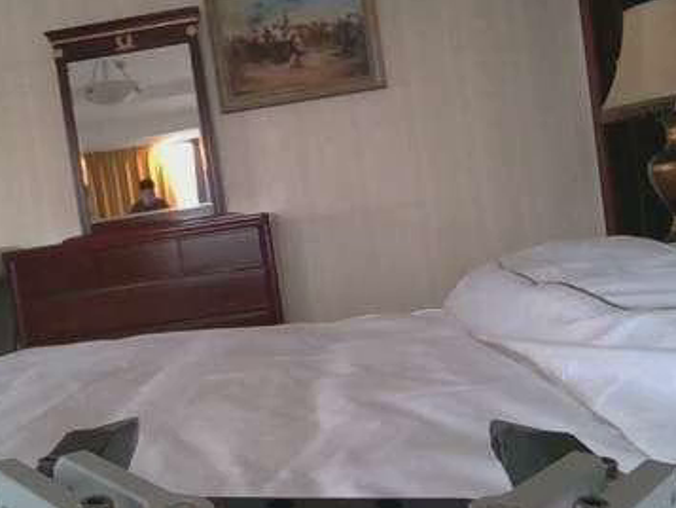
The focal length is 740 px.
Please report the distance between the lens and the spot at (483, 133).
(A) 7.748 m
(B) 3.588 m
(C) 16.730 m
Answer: B
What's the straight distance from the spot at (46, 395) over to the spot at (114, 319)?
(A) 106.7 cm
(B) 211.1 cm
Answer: B
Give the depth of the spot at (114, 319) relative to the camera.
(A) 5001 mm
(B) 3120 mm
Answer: B
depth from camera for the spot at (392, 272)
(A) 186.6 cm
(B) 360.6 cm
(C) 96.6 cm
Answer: B
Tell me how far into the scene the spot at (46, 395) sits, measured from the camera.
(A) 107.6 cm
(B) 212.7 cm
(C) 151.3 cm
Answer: A
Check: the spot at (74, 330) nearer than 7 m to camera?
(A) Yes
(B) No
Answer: A
